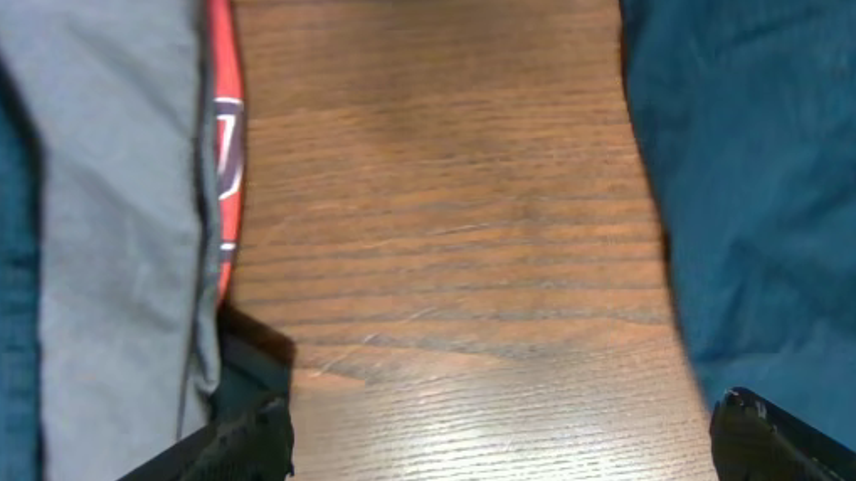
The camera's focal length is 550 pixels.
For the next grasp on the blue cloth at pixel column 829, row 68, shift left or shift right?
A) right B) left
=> A) right
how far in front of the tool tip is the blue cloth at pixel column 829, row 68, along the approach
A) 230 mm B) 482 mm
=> A) 230 mm
